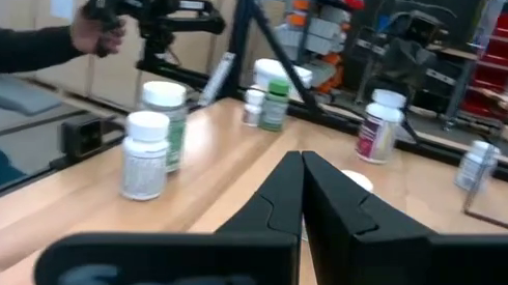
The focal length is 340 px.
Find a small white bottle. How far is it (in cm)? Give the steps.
Pixel: (255, 95)
Edge pixels: (249, 126), (256, 90)
Span in the image = √((256 − 249)² + (126 − 90)²) = 37 px
Actual span ≈ 7.1 cm
Depth = focal length × actual span / span in the image = 340 × 7.1 / 37 = 65.2 cm
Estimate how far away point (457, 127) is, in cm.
392.8
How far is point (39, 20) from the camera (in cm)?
242.6
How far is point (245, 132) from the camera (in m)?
0.64
